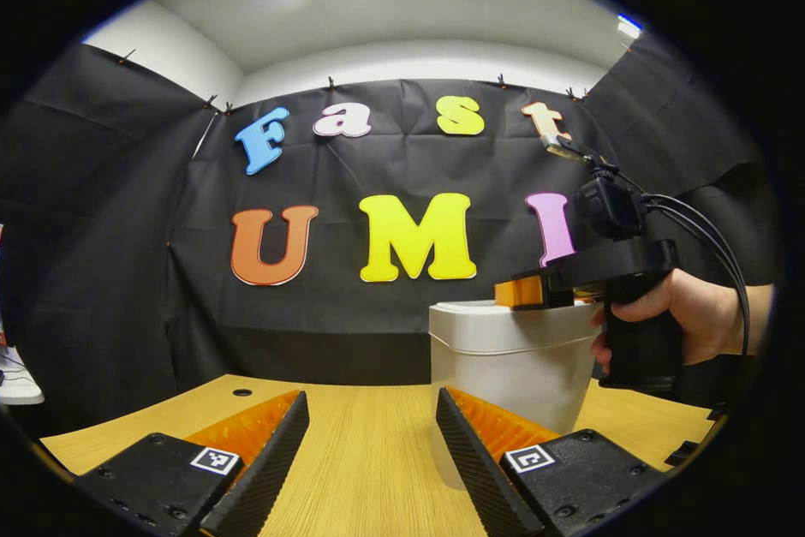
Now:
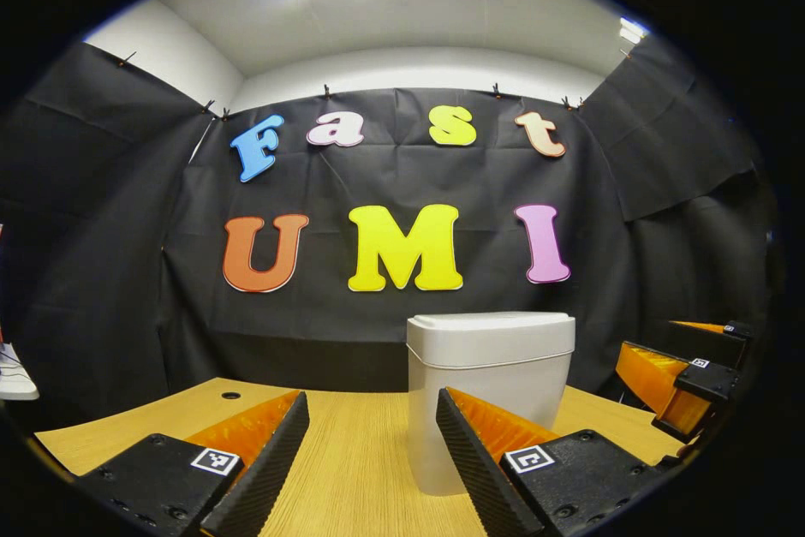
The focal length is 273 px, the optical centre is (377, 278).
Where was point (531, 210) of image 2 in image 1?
[542, 198]
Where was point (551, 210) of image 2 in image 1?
[562, 198]
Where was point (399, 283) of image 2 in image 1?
[412, 273]
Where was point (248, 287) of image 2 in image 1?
[258, 280]
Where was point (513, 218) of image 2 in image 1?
[524, 207]
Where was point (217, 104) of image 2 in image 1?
[219, 98]
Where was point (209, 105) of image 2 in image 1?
[211, 100]
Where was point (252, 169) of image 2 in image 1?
[258, 161]
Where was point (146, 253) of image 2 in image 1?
[152, 249]
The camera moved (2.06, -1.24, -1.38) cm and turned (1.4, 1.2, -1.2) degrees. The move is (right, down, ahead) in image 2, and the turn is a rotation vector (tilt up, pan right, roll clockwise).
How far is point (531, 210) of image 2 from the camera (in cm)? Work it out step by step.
Same point in image 1: (542, 198)
Lens distortion: too large to triangulate
Depth by eye ≈ 78.1 cm
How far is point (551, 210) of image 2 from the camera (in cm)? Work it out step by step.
Same point in image 1: (562, 198)
Lens distortion: too large to triangulate
Depth by eye ≈ 75.5 cm
